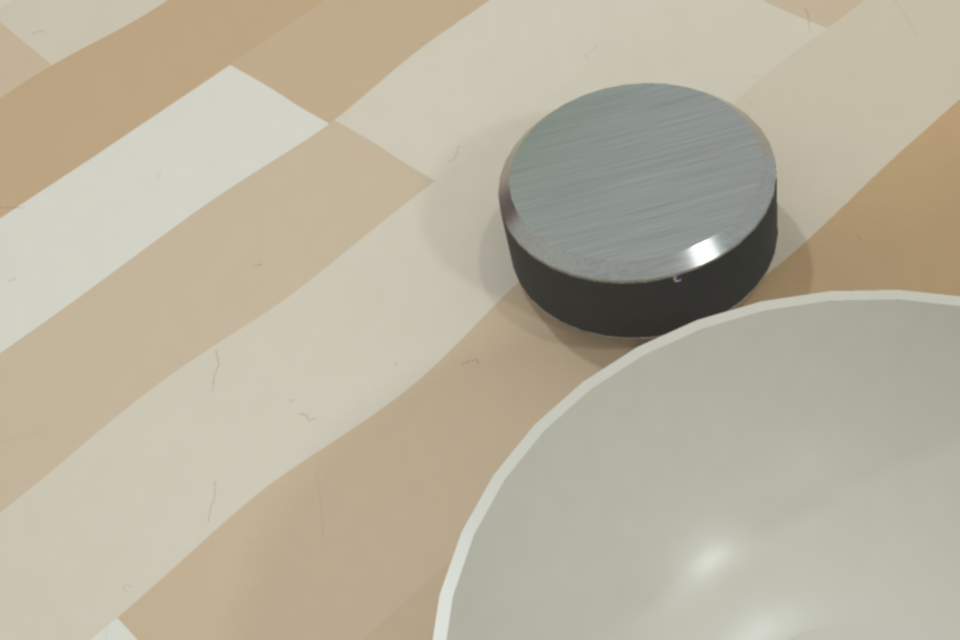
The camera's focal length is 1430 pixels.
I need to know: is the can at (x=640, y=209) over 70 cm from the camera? No.
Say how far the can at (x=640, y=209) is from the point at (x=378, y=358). Straight-line distance, the can at (x=640, y=209) to the point at (x=378, y=358): 10 cm.
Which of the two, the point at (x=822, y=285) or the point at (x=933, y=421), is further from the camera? Measured from the camera, the farther of the point at (x=822, y=285) and the point at (x=933, y=421) is the point at (x=822, y=285).
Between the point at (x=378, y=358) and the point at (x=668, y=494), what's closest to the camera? Comparing the point at (x=378, y=358) with the point at (x=668, y=494), the nearer to the camera is the point at (x=668, y=494).
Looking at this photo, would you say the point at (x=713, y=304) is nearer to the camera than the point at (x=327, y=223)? Yes.
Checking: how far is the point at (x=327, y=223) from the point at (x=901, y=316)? Measured in 3D, the distance from the point at (x=327, y=223) to the point at (x=901, y=316) is 22 cm.
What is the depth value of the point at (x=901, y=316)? The range from the camera to the point at (x=901, y=316) is 35 cm.
